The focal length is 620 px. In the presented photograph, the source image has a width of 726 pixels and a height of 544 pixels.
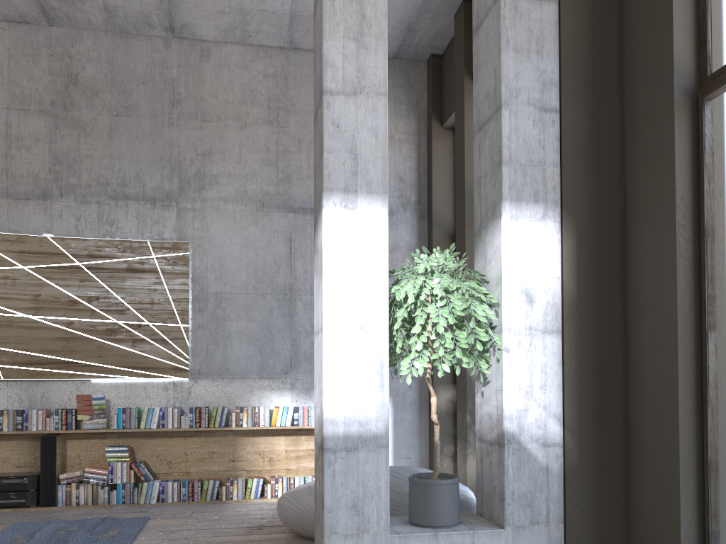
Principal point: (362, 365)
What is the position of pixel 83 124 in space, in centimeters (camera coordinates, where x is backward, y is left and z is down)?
(-673, 303, -261)

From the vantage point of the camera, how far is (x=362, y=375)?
377cm

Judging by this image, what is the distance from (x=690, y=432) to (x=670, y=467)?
9.3 inches

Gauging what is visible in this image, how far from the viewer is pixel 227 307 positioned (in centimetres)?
696

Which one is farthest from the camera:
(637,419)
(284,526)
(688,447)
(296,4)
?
(296,4)

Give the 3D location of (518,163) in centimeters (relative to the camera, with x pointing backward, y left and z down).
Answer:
(-398, -100, -130)

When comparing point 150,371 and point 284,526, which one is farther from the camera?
point 150,371

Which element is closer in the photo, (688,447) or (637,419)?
(688,447)

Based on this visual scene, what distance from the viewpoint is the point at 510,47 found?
3.99m

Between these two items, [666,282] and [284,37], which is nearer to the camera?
[666,282]

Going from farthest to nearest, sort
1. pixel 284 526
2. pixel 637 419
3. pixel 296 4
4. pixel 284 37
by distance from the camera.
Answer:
pixel 284 37 > pixel 296 4 > pixel 284 526 > pixel 637 419

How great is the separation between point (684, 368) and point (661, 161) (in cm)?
125

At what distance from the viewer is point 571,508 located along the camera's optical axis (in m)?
3.99

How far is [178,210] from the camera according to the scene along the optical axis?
6.89 meters

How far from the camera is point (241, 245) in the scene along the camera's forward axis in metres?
7.01

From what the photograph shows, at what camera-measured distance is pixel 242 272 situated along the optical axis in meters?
7.00

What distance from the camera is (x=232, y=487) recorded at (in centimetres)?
667

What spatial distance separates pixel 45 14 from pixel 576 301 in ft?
20.4

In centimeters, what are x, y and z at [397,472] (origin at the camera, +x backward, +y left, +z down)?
(-472, -26, 81)

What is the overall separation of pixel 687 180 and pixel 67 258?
5.87m

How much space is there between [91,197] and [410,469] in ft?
15.2

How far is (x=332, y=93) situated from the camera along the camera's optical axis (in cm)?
377

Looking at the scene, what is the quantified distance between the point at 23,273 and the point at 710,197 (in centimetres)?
624
